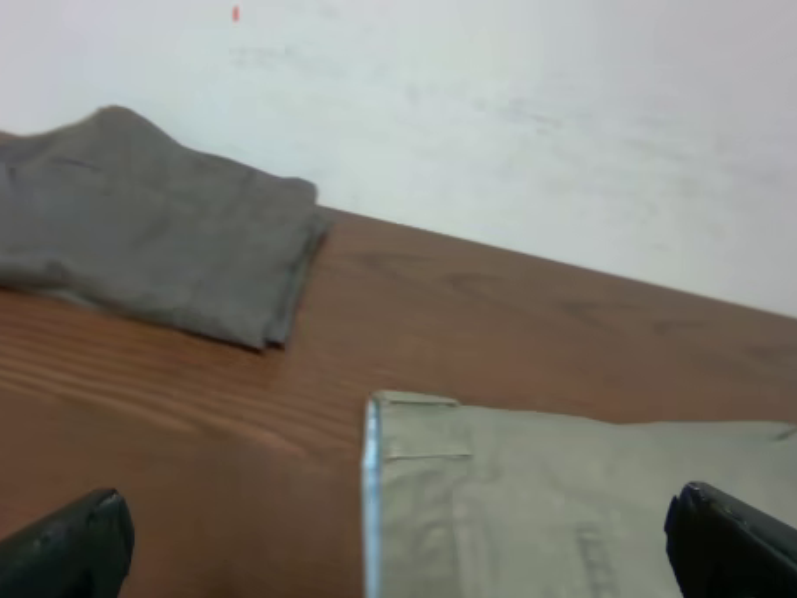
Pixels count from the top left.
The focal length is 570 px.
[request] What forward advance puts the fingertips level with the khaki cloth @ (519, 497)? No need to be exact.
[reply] Looks like 18 centimeters.
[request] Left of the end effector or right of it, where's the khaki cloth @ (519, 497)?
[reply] Hmm, right.
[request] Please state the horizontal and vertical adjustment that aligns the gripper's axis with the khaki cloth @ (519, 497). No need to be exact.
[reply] Shift 7 centimeters to the right and 16 centimeters down.
